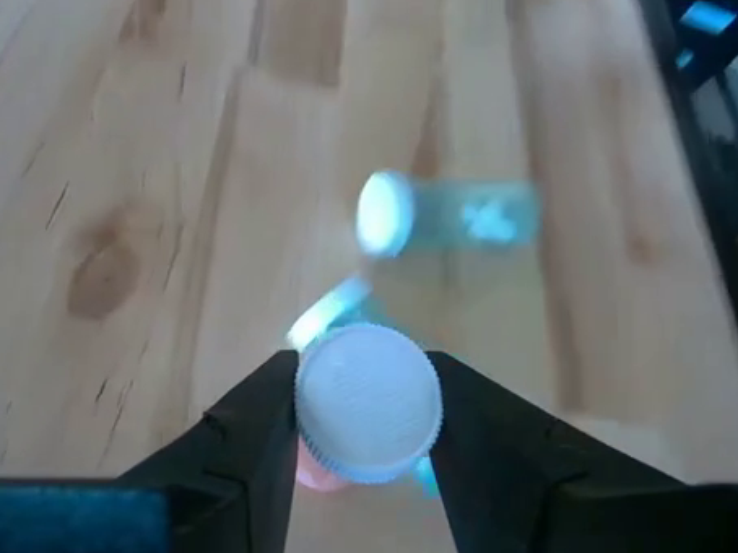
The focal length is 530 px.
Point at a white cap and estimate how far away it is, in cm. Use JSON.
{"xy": [368, 378], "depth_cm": 9.2}
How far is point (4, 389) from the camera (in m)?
0.137
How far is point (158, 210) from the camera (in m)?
0.172
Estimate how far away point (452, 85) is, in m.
0.241
